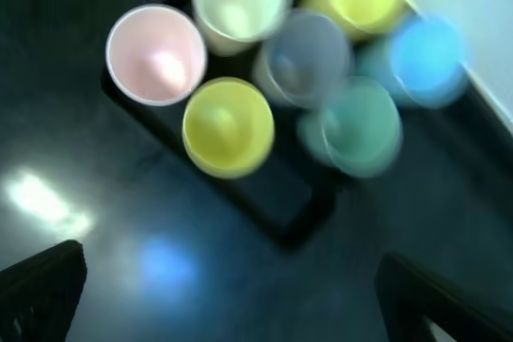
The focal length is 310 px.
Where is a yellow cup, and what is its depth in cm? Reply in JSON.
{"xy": [228, 127], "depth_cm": 29.4}
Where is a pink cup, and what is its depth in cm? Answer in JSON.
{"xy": [155, 54], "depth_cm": 28.3}
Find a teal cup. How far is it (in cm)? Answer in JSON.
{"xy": [359, 123], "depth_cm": 30.6}
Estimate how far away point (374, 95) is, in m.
0.289
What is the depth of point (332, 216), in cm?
38.0
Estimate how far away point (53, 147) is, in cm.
31.5
